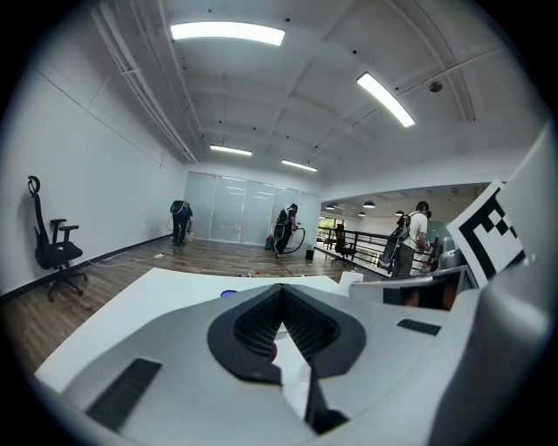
Looking at the point at (341, 148) and the point at (303, 273), what sits nearer the lens is the point at (303, 273).
From the viewpoint, the point at (261, 231) is farther than the point at (368, 173) by approximately 1.38 meters.
From the viewpoint of this photo, the point at (330, 279) is 0.67 meters away.
The range from the camera to the point at (277, 207) is 4.86 meters.
Taking depth into account, the point at (261, 231) and the point at (368, 173) are 3.92 meters apart.
The 3D distance between the point at (341, 148) and the point at (330, 279) comes to 4.46 meters.
